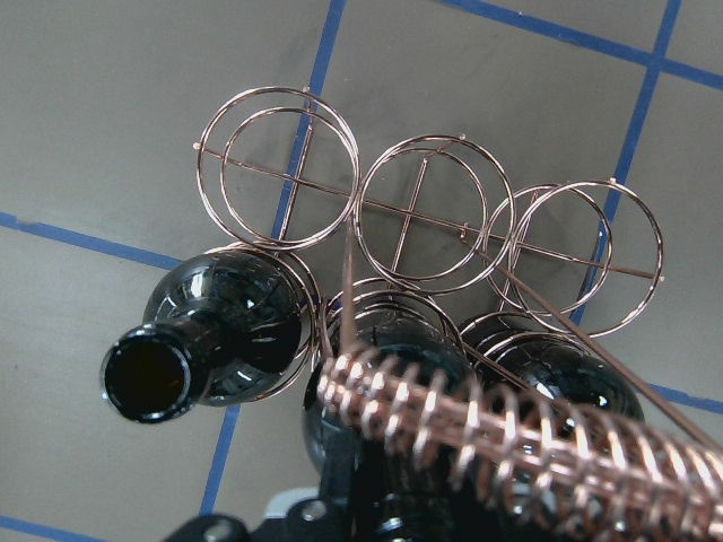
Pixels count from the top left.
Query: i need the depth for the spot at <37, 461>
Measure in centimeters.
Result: 41.2
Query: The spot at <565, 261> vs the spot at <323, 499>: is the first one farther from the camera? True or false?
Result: true
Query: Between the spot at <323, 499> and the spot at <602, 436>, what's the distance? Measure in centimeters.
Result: 6.0
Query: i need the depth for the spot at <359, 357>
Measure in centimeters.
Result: 10.7
